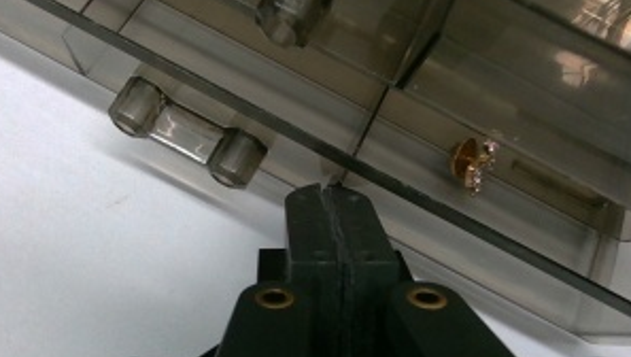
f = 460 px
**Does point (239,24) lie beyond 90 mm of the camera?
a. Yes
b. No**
a

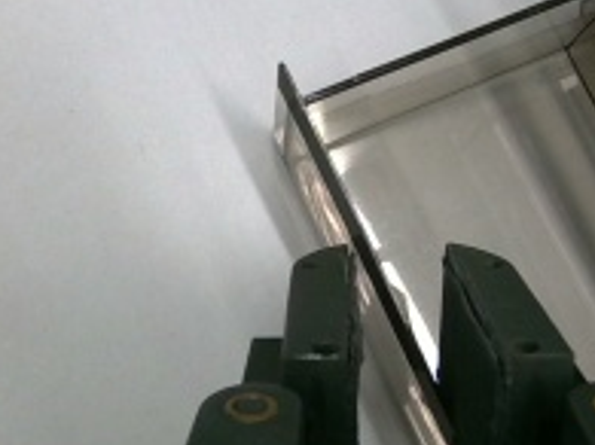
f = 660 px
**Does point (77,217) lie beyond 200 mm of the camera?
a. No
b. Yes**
a

